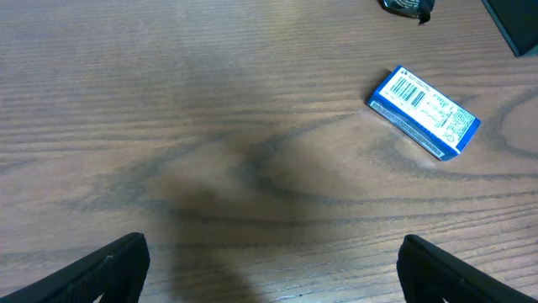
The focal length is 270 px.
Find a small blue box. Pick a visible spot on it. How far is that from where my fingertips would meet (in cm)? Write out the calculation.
Where the fingertips would meet: at (268, 248), depth ~ 9.5 cm
Small blue box: at (424, 114), depth ~ 20.5 cm
Ahead = object depth - fingertip depth = 20.5 - 9.5 = 11.0 cm
Right of the fingertips ~ 11.7 cm
Down from the fingertips ~ -6.2 cm
Total distance = sqrt(ahead**2 + right**2 + down**2) = sqrt(11.0**2 + 11.7**2 + (-6.2)**2) = 17.2 cm
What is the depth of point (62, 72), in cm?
22.8
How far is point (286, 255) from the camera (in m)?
0.186
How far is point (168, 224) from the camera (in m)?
0.190
